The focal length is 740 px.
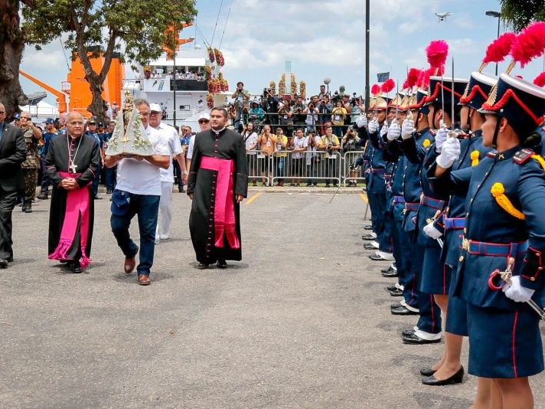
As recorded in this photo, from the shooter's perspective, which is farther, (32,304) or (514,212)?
(32,304)

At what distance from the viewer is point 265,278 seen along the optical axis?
9.10m

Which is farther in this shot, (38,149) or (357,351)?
(38,149)

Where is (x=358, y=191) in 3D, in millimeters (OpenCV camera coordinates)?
(2549, -396, 21887)

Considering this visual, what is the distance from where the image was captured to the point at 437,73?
225 inches

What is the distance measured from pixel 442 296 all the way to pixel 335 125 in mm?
18937

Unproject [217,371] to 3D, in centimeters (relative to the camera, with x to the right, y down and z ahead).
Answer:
(-40, 123, 546)

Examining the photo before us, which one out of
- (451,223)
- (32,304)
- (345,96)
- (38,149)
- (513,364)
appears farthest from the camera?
(345,96)

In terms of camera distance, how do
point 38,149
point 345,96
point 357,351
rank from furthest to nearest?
point 345,96 → point 38,149 → point 357,351

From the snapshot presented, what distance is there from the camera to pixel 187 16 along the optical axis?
27.8m

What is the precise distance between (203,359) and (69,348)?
3.76 feet

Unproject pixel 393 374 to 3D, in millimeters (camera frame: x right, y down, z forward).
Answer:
(885, 1242, 5390)

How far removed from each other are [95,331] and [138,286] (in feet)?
6.51

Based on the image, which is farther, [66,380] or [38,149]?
[38,149]

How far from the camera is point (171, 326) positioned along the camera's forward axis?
266 inches

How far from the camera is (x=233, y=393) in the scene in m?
4.98

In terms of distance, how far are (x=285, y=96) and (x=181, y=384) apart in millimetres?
26437

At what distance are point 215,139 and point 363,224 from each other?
5.51 metres

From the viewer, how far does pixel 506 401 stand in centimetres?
376

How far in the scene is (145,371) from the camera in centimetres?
547

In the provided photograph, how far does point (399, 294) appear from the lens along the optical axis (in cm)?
811

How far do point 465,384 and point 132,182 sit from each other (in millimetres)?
4917

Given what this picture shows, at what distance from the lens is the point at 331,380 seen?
5.24 metres
